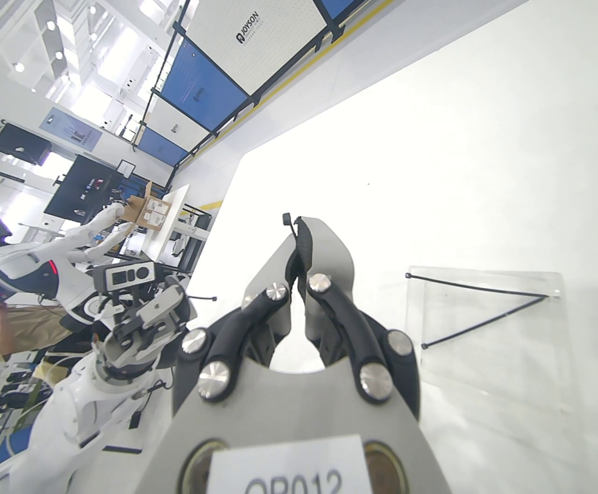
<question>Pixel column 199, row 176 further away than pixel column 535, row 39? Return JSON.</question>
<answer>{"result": true}</answer>
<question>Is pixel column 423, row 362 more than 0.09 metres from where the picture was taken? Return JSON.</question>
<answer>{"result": true}</answer>
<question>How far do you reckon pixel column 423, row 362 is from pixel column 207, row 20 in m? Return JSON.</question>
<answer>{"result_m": 3.10}</answer>
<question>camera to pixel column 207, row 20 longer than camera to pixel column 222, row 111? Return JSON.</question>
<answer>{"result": false}</answer>
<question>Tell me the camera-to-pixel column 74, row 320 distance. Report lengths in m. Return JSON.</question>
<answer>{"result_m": 1.36}</answer>
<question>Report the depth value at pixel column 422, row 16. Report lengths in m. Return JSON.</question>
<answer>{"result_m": 1.29}</answer>
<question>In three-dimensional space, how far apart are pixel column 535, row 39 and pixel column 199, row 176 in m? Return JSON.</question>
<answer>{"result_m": 3.96}</answer>
